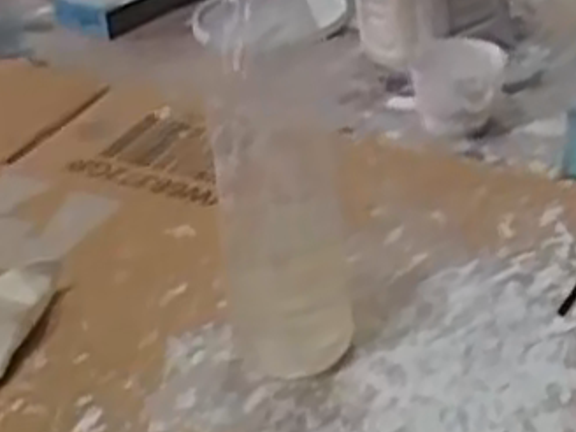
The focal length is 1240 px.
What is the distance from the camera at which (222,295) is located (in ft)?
2.202

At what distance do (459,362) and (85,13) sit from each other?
1.829 feet

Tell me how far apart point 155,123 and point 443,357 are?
1.015 feet

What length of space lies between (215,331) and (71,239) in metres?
0.133

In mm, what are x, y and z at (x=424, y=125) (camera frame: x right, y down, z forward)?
(91, -60, 830)

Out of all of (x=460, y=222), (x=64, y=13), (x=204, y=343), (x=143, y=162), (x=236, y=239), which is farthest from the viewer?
(x=64, y=13)

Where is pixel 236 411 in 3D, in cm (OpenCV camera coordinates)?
(-2.5, 9.4, 59.8)

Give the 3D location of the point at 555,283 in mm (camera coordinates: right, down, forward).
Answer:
(143, 36, 664)

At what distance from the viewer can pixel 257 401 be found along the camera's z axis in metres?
0.602

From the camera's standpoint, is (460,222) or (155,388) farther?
(460,222)

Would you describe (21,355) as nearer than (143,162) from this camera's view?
Yes

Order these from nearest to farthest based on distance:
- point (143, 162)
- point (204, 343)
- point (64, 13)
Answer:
point (204, 343) < point (143, 162) < point (64, 13)

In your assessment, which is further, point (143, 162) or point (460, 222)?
point (143, 162)

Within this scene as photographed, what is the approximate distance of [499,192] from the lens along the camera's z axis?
74.5cm

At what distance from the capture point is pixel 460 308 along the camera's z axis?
650 mm

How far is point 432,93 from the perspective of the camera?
82.8cm

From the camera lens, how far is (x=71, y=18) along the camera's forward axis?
1.047m

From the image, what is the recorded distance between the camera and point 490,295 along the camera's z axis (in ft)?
2.163

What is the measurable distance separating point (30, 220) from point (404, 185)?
0.234 metres

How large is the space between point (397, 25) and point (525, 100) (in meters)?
0.119

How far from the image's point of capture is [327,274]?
638 millimetres

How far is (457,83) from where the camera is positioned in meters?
0.793

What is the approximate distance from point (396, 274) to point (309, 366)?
0.092 meters
